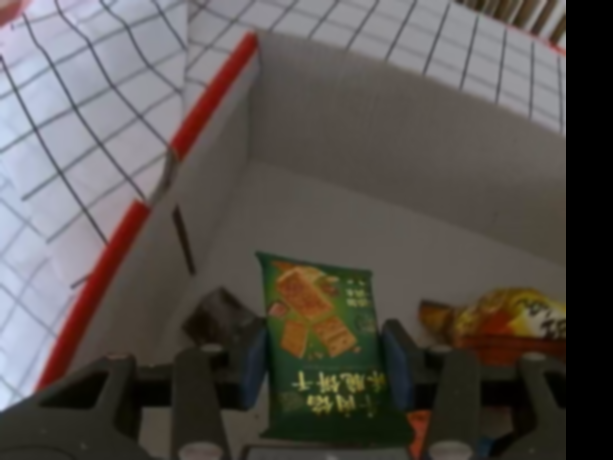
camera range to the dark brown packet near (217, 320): 21.9 cm
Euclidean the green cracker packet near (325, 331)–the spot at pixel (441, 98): 14.6 cm
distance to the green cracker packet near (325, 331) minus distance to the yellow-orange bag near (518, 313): -4.7 cm
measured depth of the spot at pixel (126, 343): 17.8 cm
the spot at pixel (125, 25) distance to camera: 33.5 cm
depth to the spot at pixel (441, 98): 21.1 cm
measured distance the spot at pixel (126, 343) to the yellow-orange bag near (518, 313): 18.9 cm
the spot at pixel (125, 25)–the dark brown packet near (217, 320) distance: 28.1 cm
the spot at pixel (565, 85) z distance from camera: 38.6 cm
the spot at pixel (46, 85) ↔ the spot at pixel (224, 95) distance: 20.5 cm
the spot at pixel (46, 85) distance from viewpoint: 30.0 cm
